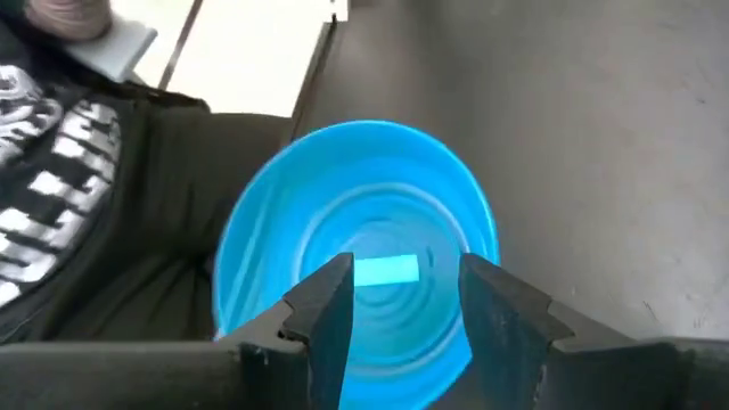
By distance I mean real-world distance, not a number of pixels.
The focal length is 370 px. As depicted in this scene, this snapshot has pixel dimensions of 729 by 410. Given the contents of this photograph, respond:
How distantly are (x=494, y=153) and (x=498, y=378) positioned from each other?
0.143m

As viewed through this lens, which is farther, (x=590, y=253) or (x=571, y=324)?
(x=590, y=253)

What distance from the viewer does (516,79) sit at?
0.209 meters

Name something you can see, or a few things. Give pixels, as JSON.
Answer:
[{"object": "small cyan bowl", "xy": [359, 268]}]

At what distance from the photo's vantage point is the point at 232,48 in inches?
48.75

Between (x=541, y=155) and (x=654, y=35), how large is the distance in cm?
8.4

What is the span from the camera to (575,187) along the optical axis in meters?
0.178

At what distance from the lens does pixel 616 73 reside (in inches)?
7.43

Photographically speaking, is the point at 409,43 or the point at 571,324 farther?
the point at 409,43

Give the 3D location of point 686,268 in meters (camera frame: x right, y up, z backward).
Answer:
(0.134, -0.026, -0.152)

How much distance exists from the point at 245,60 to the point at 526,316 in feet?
4.255

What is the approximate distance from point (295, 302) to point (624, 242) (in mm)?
158

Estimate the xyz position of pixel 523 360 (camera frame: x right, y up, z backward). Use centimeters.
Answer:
(3.0, -2.9, -6.9)

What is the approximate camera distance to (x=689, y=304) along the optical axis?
0.148m

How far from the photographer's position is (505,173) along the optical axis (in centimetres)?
19.3

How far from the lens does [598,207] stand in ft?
0.563

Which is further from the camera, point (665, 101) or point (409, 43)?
point (409, 43)

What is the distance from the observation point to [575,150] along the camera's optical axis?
0.184 metres
